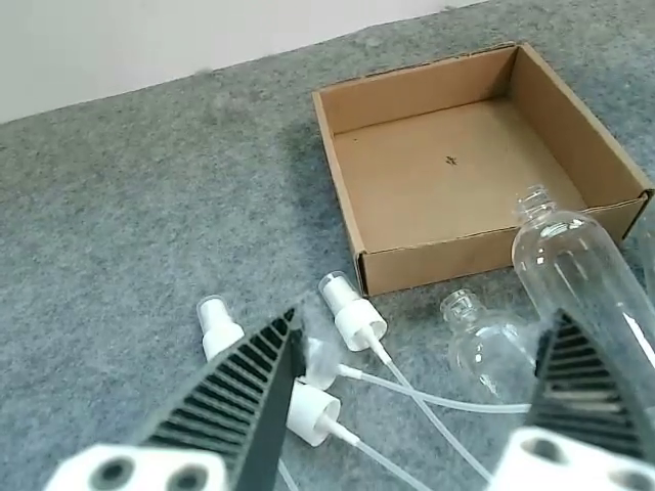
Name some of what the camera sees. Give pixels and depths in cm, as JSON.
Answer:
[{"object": "white plastic spray tops", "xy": [353, 312], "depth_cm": 23.2}, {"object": "square brown cardboard box", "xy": [450, 165], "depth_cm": 31.0}]

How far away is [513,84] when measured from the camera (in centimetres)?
33.1

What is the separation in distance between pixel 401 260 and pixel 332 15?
0.291 metres

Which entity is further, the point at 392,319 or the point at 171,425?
the point at 392,319

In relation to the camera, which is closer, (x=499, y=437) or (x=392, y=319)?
(x=499, y=437)

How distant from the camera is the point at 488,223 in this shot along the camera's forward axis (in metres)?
0.277

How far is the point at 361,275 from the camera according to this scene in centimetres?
24.4

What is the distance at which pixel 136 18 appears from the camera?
0.393m

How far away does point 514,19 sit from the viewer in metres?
0.417

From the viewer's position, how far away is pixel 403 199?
0.297 m

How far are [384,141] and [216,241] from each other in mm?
138

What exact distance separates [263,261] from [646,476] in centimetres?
23.6

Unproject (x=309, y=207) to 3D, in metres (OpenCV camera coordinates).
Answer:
(-0.012, -0.026, 0.308)

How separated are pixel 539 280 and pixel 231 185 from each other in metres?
0.213

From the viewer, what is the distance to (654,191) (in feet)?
0.735

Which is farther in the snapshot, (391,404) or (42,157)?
(42,157)

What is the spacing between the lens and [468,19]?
0.427 metres

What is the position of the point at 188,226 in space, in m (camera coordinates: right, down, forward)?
(-0.093, -0.013, 0.312)
